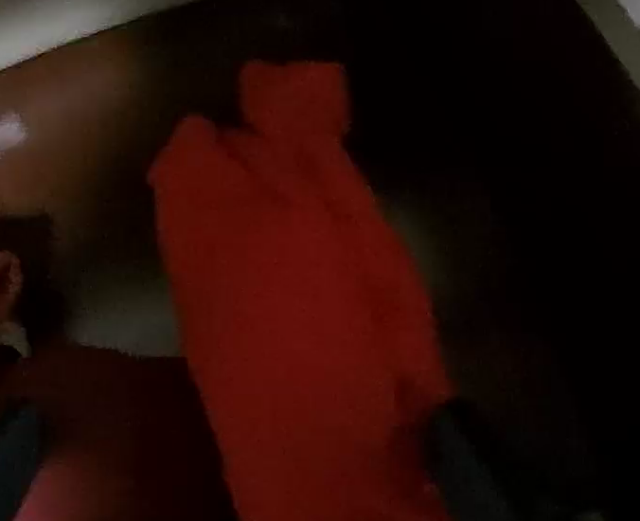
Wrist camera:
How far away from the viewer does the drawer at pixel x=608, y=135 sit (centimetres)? 12.2 centimetres.
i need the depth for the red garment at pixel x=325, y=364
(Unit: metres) 0.120 metres.
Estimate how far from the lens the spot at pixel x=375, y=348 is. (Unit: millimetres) 121 millimetres.
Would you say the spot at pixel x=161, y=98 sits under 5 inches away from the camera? No.
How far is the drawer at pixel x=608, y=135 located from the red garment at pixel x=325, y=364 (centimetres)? 8.4 centimetres.
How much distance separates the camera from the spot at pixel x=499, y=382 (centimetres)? 16.4 centimetres.
